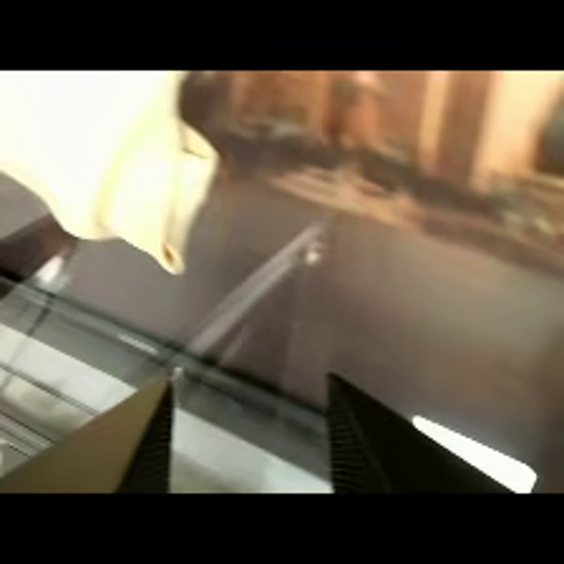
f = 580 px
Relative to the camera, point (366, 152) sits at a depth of 27 cm.
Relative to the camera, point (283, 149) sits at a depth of 29 cm.
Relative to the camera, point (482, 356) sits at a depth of 28 cm.
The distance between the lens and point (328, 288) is 31 cm.
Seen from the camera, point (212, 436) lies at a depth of 40 cm.
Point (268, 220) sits 31 cm from the camera.
